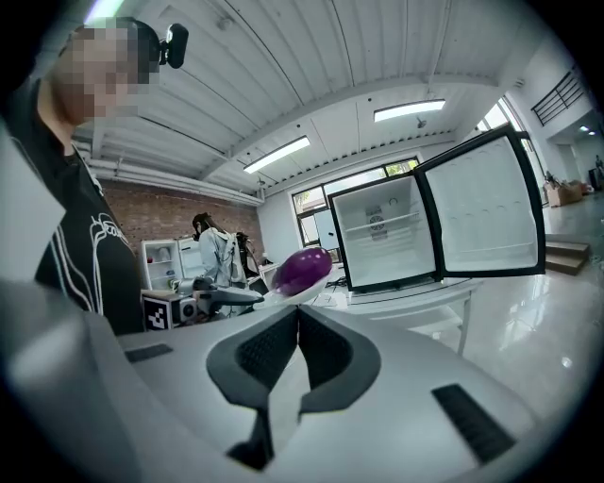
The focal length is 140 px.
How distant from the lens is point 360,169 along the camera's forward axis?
321.6 centimetres

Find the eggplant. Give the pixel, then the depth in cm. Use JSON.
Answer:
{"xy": [302, 269], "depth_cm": 15.9}

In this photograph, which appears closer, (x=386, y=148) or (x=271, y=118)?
(x=271, y=118)

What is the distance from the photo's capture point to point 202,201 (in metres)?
2.522

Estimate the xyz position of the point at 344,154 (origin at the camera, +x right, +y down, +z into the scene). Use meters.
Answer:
(1.016, -1.952, 2.978)

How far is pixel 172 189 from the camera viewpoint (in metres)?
1.926

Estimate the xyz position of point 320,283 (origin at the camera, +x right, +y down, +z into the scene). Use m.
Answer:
(0.020, 0.048, 0.144)

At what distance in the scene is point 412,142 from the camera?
247.0cm

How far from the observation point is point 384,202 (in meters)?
0.715

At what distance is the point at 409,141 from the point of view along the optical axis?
2.494 m

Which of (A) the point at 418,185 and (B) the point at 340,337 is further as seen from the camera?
(A) the point at 418,185

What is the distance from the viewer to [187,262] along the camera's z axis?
1.498 meters

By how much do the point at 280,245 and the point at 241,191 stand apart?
180.9 cm

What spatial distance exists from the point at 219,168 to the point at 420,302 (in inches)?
116.09

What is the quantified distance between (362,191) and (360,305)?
1.592 feet

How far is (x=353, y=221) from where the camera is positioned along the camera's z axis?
78.8 cm

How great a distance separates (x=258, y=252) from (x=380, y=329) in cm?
394.5

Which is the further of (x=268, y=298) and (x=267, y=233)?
(x=267, y=233)
